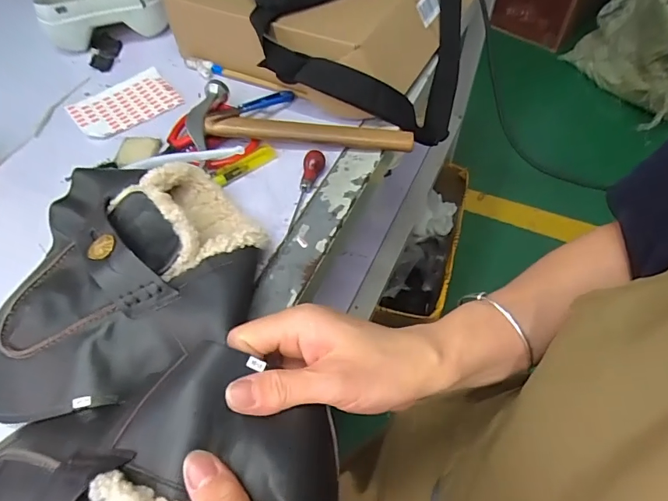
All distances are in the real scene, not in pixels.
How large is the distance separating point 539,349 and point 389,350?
0.332ft

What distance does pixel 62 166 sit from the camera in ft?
1.55

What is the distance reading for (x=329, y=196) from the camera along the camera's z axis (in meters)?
0.43

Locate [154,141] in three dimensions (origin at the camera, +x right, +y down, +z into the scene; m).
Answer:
(-0.197, -0.120, 0.482)

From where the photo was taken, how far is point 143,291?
317mm

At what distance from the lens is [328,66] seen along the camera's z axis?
0.46 meters

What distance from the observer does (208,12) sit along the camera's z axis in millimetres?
497

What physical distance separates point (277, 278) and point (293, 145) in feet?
0.54

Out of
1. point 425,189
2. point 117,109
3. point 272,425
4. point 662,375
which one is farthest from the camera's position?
point 425,189

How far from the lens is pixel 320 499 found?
0.21 meters

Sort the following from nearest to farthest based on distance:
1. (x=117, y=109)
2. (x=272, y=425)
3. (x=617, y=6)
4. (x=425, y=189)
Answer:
(x=272, y=425) < (x=117, y=109) < (x=425, y=189) < (x=617, y=6)

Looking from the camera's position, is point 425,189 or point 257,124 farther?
point 425,189

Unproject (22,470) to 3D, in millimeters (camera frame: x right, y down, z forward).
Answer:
(-174, 123, 245)

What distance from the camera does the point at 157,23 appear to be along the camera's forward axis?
1.895ft

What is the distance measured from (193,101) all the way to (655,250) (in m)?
0.51

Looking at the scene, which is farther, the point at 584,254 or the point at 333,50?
the point at 333,50

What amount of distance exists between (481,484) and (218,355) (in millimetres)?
189

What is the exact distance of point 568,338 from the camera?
22.1cm

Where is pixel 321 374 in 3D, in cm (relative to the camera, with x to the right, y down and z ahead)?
(-0.6, 6.5, 23.0)

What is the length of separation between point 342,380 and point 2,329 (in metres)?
0.27

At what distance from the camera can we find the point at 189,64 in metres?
0.57

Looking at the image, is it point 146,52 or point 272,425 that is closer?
point 272,425

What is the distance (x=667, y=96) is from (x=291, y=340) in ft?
5.73
